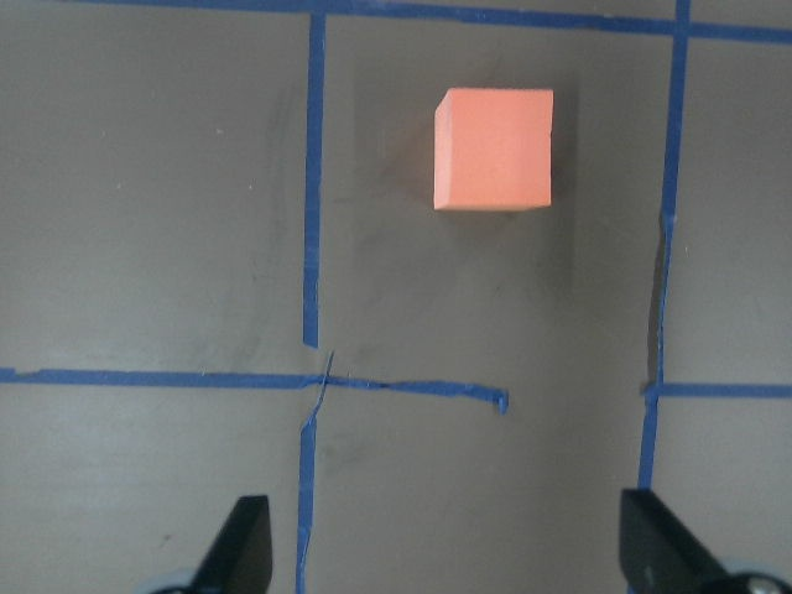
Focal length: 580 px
Using the gripper's own axes, the move from the fingertips to the orange block at (490,130) is 36 millimetres to the right, 133 millimetres up and 166 millimetres forward.
